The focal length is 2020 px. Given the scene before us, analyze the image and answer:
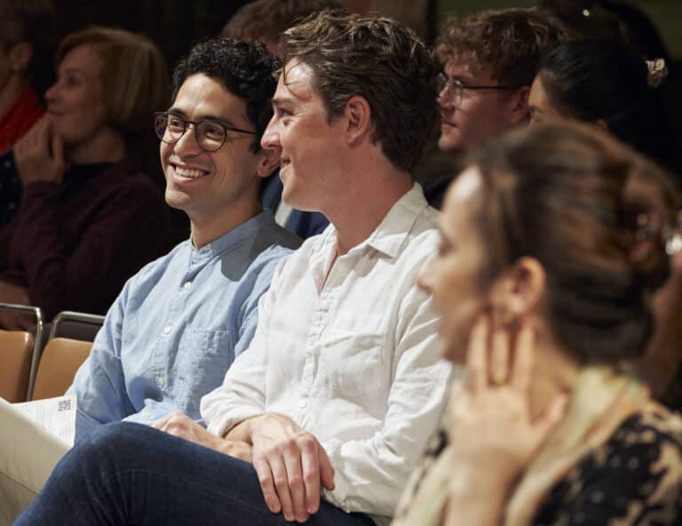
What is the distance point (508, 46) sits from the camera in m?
4.97

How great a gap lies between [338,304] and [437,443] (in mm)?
1321

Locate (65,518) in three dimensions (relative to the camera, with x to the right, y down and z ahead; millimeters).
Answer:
(-424, 392, 3099)

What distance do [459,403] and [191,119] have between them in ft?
8.06

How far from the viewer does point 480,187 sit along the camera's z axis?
6.45 ft

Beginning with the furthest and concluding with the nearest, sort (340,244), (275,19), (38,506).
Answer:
(275,19) → (340,244) → (38,506)

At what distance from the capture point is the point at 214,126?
4.40m

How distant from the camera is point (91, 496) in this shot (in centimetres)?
310

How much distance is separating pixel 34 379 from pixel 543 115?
1.58 m

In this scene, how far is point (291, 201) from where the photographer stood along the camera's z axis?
149 inches

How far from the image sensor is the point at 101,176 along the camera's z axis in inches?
242

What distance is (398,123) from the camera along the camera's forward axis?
12.2 feet

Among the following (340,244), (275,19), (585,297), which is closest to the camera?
(585,297)

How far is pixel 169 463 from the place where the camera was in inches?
123

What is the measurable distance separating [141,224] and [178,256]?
1.43 meters

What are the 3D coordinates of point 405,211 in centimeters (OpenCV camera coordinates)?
(12, -9, 363)

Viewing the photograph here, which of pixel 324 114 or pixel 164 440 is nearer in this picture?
pixel 164 440

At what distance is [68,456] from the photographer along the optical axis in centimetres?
317

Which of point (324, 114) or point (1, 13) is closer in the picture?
point (324, 114)

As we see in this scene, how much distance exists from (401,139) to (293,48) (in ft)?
0.97

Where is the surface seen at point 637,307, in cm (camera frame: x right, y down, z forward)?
(28, 4, 193)

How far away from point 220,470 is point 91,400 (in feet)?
4.24

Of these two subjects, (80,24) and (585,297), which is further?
(80,24)
